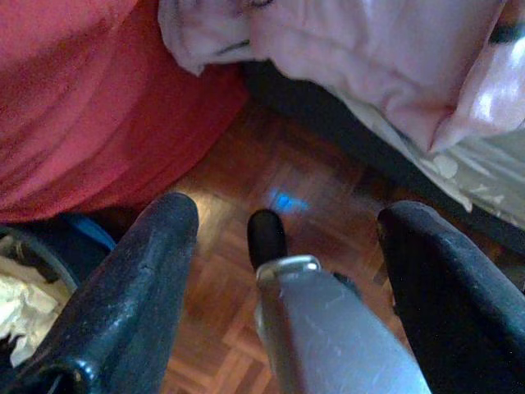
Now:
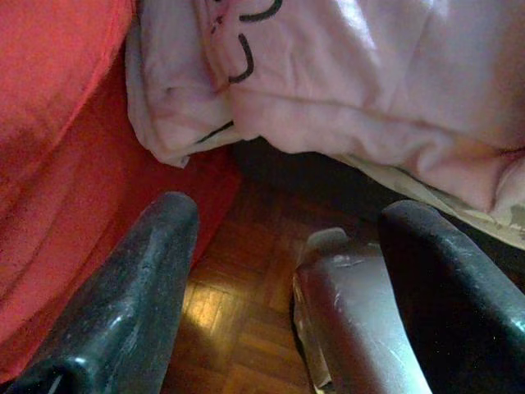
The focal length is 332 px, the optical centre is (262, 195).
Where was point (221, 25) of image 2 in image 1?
out of view
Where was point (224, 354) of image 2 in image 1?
[207, 245]
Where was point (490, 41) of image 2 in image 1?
[454, 16]
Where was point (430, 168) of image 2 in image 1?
[395, 110]
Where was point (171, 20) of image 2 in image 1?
out of view
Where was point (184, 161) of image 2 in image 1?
[199, 70]
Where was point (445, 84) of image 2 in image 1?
[417, 43]
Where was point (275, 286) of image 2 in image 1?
[260, 198]
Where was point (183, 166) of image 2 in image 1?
[198, 74]
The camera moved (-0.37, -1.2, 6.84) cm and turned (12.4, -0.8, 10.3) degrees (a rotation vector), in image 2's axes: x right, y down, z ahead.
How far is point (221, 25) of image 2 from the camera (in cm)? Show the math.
In image 1: out of view, so can't triangulate
Depth: about 20.8 cm
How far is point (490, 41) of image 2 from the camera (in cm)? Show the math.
In image 1: (454, 16)
Lens distortion: small
Without the rotation = (454, 16) rotated by (-12.4, 0.8, -10.3) degrees = (416, 71)
Parallax in x = 416 - 490 = -74 px
Pixels from centre = 416 - 262 = 154 px
Depth = (focal length * move right - pixels from centre * move ahead) / parallax = (332 * (-0.37) - 154 * 6.84) / (-74) = (-122.84 - 1053.36) / (-74) = -1176.2 / (-74) = 15.9 cm
